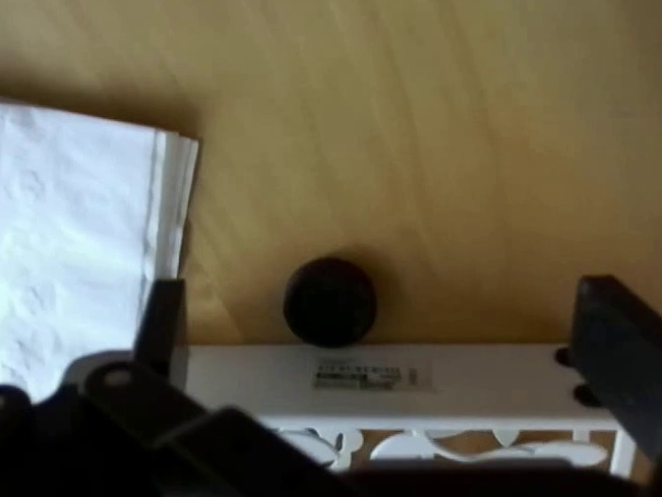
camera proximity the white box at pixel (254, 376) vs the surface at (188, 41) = surface at (188, 41)
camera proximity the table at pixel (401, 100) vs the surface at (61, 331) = table at pixel (401, 100)
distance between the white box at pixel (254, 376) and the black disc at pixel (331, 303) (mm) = 36
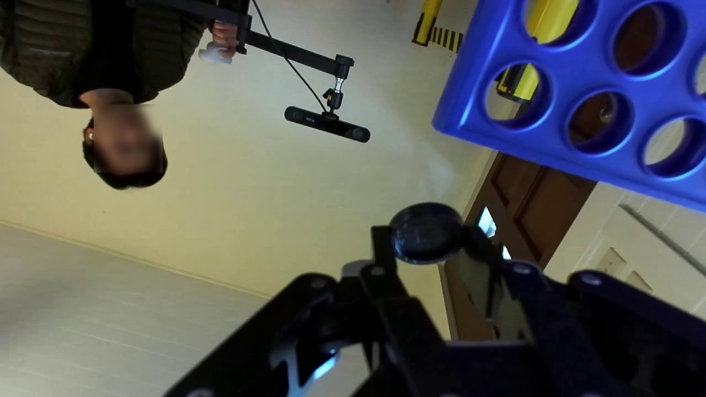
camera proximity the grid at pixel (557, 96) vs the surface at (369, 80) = grid at pixel (557, 96)
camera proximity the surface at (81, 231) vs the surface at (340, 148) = surface at (340, 148)
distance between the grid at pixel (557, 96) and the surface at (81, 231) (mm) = 2628
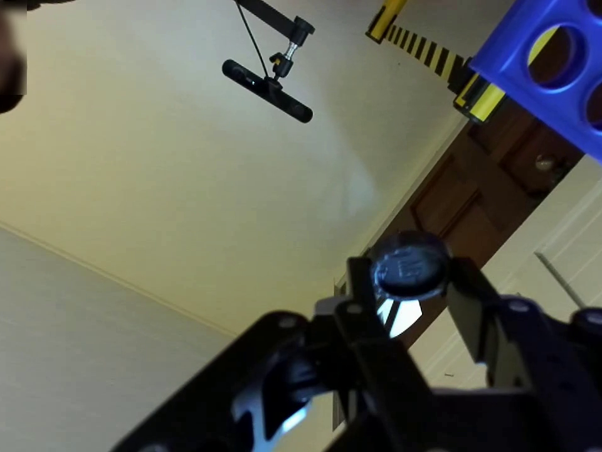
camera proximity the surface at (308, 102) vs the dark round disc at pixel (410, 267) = dark round disc at pixel (410, 267)
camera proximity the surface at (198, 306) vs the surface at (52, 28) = surface at (52, 28)
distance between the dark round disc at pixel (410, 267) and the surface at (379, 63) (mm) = 1771
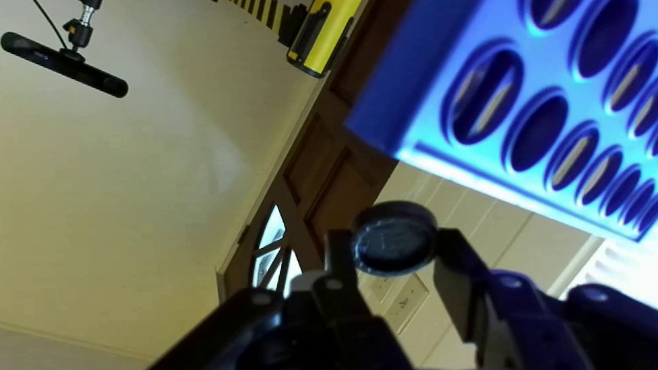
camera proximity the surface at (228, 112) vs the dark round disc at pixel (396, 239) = dark round disc at pixel (396, 239)
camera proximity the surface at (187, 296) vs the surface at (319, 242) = surface at (319, 242)
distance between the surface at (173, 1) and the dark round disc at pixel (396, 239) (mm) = 1740
